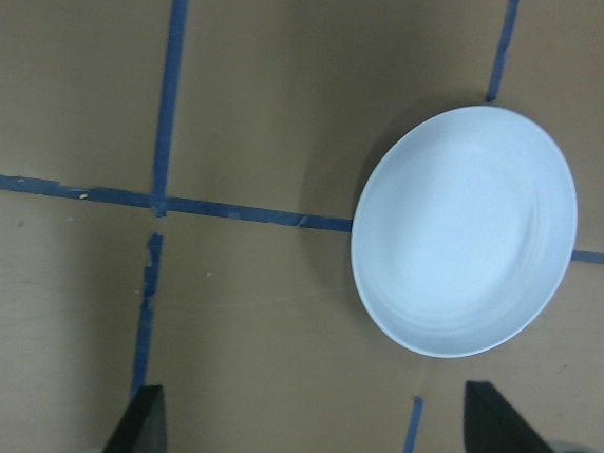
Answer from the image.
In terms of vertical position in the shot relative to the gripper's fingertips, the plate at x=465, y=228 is further up.
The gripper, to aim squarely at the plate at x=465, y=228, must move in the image up.
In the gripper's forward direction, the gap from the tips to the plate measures 25.1cm.
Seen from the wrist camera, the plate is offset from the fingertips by 14.9cm right.
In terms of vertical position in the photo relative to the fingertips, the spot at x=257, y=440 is further down.
